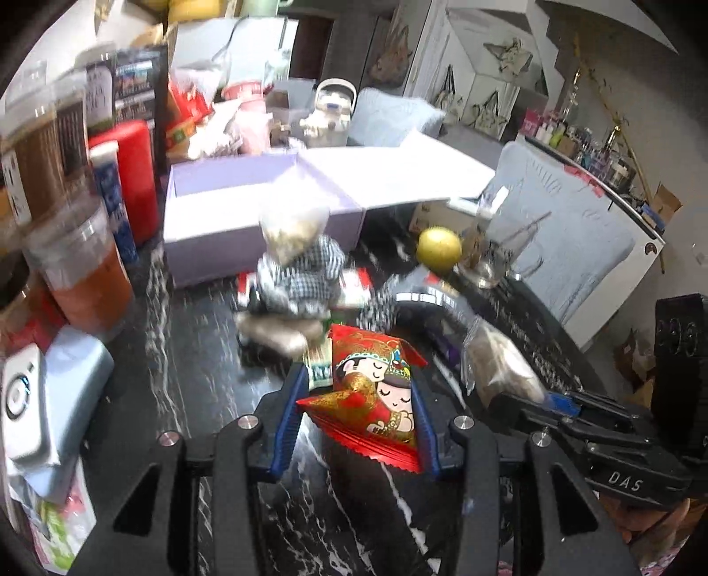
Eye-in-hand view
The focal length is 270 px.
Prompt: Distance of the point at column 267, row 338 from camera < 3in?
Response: No

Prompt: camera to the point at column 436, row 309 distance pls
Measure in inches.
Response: Its depth is about 9.0in.

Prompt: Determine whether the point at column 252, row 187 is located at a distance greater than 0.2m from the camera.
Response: Yes

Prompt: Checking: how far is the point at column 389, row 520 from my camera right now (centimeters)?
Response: The depth is 14.1cm.

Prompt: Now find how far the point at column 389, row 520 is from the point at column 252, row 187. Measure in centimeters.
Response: My estimate is 47.4cm.

